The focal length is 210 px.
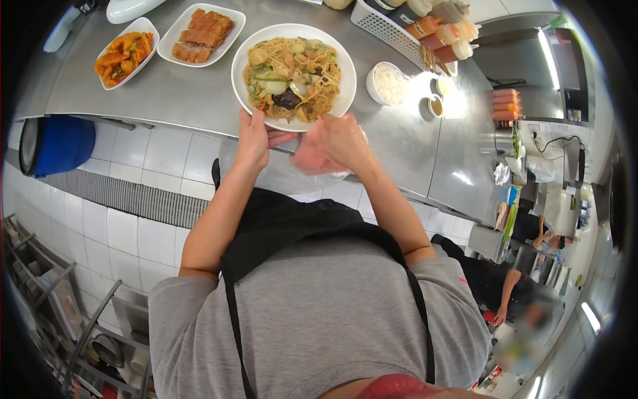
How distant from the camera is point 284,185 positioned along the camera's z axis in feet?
2.689

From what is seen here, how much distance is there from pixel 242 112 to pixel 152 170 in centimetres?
106.8

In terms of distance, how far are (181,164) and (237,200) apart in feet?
3.234

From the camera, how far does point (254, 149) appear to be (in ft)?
0.926

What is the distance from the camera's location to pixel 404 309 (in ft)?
0.541

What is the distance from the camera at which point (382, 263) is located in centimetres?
22.3

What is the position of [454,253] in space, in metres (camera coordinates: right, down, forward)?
(1.423, 0.490, 1.689)

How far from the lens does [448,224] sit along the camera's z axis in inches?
79.09

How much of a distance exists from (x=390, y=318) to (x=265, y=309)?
11.6 cm

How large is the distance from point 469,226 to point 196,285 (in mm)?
2962

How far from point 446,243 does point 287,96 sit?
6.927 ft

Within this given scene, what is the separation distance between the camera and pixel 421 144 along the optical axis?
49.6cm

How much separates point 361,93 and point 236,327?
493mm

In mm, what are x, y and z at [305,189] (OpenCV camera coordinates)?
(-40, -63, 846)

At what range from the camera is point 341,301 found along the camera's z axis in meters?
0.182

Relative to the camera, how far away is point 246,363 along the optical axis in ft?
0.390

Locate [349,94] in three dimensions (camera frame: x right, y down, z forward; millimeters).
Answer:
(66, -213, 348)

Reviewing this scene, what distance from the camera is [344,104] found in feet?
1.145
